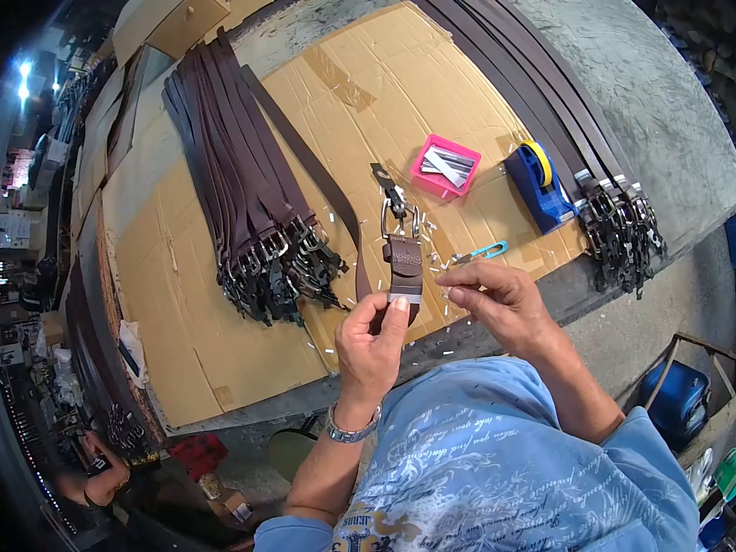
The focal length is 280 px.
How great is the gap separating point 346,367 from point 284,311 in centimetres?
35.4

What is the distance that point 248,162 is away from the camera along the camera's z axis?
58.3 centimetres

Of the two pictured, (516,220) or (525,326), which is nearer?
(525,326)

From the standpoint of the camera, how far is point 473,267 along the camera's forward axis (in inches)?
9.75

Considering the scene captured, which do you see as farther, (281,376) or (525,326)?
(281,376)

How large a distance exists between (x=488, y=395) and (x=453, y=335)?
0.18 metres

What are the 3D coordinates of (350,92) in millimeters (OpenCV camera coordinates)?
(-46, -405, 531)

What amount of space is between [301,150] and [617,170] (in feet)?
2.22

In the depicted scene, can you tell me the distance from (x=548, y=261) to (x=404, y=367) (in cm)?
34.3

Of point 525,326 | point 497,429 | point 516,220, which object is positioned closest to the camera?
point 525,326

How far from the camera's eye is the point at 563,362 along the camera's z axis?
21.2 centimetres

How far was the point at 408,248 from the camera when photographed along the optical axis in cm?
29.3

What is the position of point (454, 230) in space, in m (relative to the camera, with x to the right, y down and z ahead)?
(0.155, -0.082, 0.488)

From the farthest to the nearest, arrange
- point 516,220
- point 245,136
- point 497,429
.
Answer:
point 245,136, point 516,220, point 497,429

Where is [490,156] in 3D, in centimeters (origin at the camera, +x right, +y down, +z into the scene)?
(22.4, -22.6, 46.0)

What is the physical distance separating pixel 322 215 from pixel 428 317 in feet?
0.94

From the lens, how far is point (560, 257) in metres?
0.43

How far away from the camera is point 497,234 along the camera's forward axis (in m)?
0.47

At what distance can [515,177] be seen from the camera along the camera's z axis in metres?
0.44

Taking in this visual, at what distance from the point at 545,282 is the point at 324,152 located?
511 millimetres

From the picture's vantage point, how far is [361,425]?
0.28 metres

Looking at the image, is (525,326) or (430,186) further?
(430,186)

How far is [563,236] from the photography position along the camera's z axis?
43.0cm
